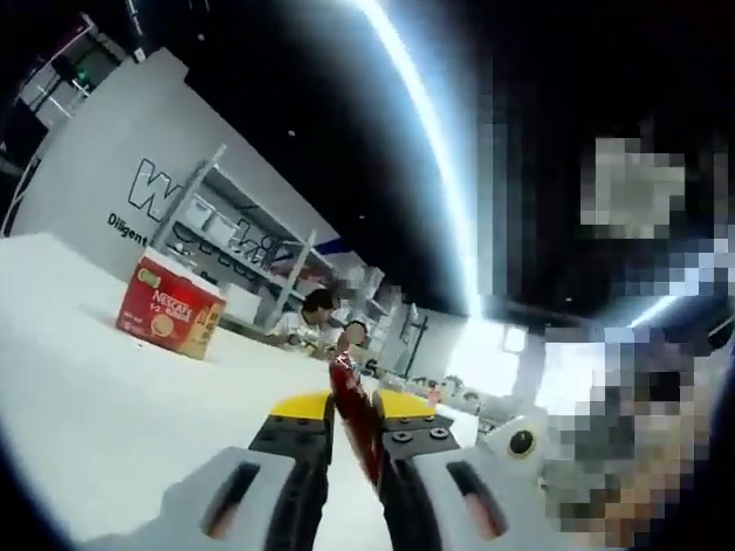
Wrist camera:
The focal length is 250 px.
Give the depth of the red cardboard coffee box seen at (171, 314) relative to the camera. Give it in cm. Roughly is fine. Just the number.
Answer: 42
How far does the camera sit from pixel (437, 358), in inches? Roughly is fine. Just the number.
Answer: 181
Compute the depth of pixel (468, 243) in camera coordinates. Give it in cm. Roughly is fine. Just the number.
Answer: 281
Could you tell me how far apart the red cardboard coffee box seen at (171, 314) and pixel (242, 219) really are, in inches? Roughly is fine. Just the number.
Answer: 101
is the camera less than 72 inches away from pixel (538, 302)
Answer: No.
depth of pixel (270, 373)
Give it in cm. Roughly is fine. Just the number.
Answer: 74
